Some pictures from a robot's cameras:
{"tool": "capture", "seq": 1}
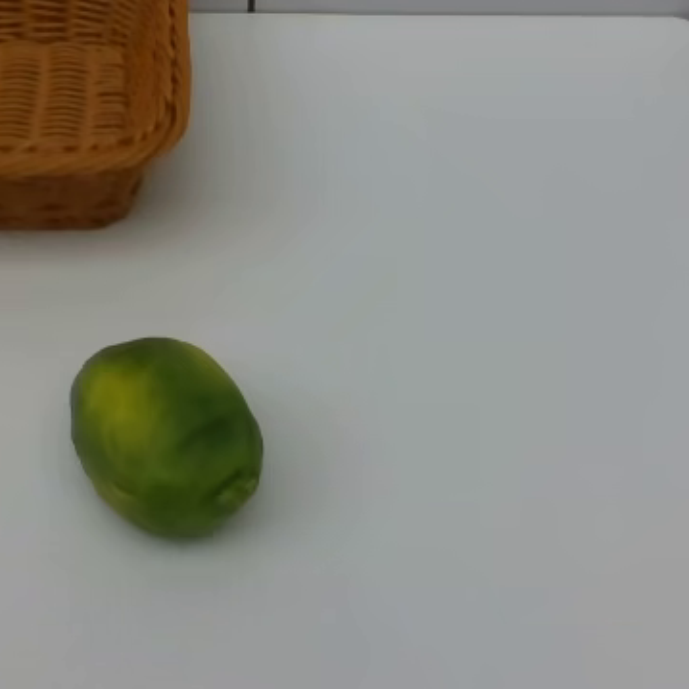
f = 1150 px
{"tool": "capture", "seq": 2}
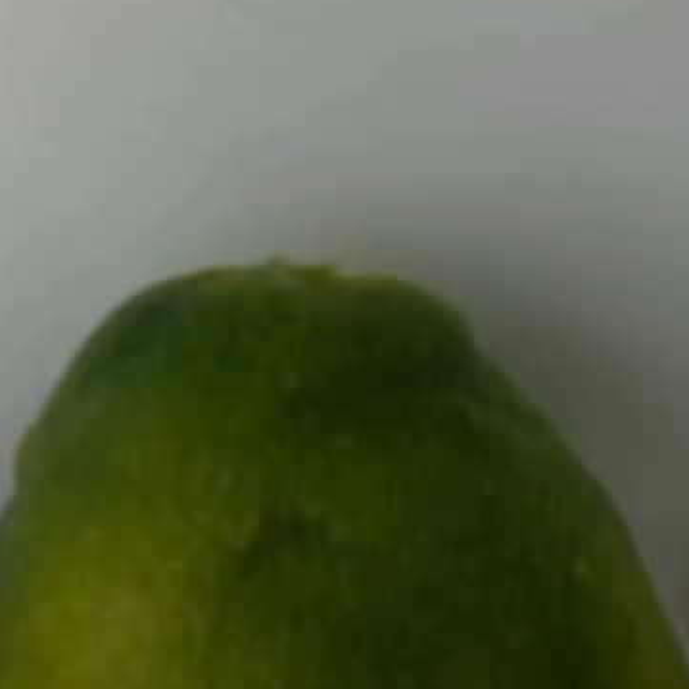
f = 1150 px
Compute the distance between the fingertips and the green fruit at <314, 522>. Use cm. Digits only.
4.2
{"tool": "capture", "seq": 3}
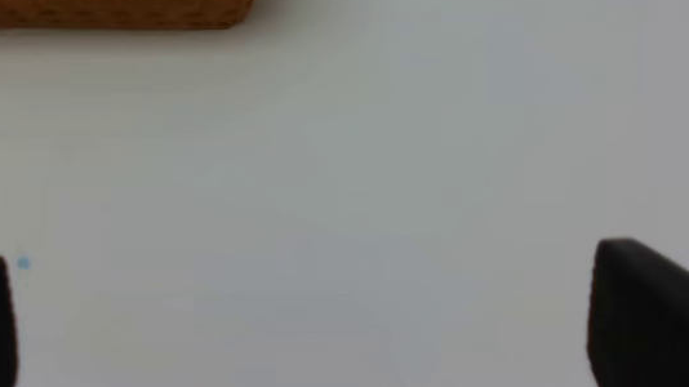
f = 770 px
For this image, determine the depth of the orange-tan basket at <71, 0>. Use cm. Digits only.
50.5
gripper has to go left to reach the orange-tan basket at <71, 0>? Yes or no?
yes
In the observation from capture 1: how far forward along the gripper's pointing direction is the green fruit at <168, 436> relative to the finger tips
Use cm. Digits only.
24.8
